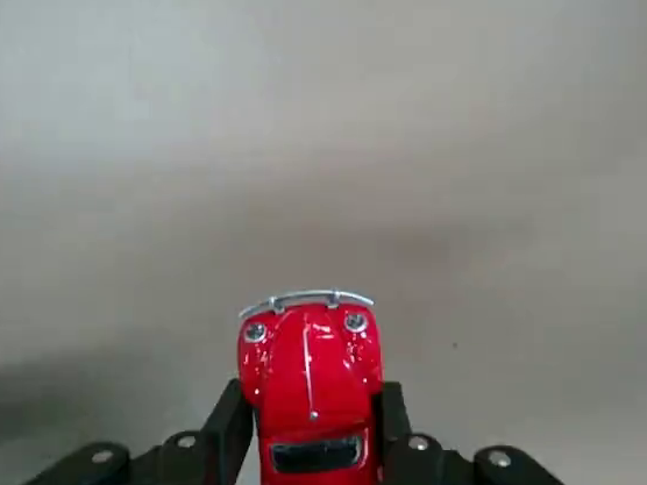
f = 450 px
If I drew a straight line from the surface at (419, 165) to the surface at (482, 355), how long would it be?
[A] 15 centimeters [B] 29 centimeters [C] 8 centimeters
Answer: [A] 15 centimeters
If I'm looking through this camera, how far away is the surface at (419, 165)?
[A] 15 centimeters [B] 30 centimeters
Answer: [B] 30 centimeters
What is the distance between the surface at (596, 187) and the surface at (94, 455), measured point to point?
[A] 11 centimeters [B] 33 centimeters [C] 6 centimeters [D] 19 centimeters
Answer: [B] 33 centimeters
Tell me the distance from the viewpoint to the surface at (596, 187).
[A] 77 centimeters [B] 49 centimeters [C] 31 centimeters
Answer: [C] 31 centimeters
